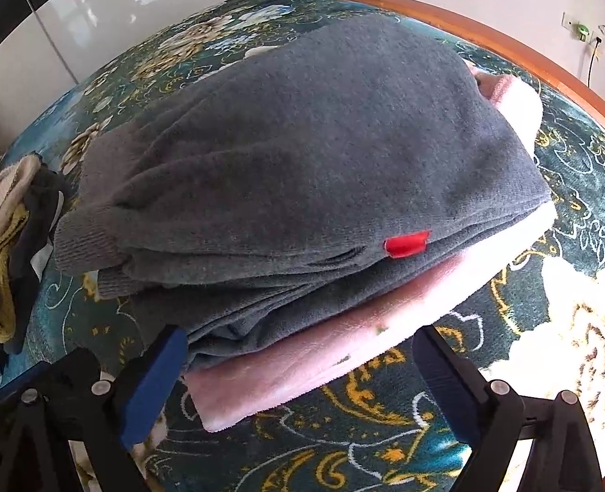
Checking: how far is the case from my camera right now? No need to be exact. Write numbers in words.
case not found

